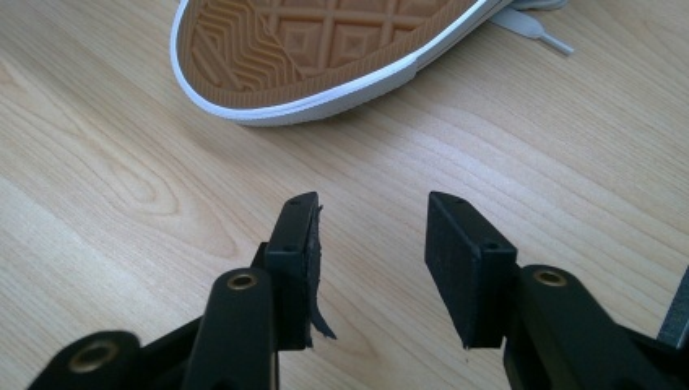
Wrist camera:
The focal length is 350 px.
Measured in 3D, the distance from the tan sole at pixel 317,49 to the surface at 190,187 is 9.1 cm.
The camera is separated from the tan sole at pixel 317,49 by 14.4 cm.
Along the camera's viewing axis, the surface at 122,168 is 17.7 cm out.
The surface at 452,280 and the surface at 190,187 differ in depth, and the closer of them is the surface at 452,280.
The range from the camera to the surface at 142,85 is 18.8 cm.
The camera's distance to the surface at 132,77 comes out to 18.9 cm.
Judging by eye, the surface at 499,106 is 18.7 cm from the camera.
The actual distance between the surface at 129,69 and the surface at 142,85 is close to 1.3 cm.
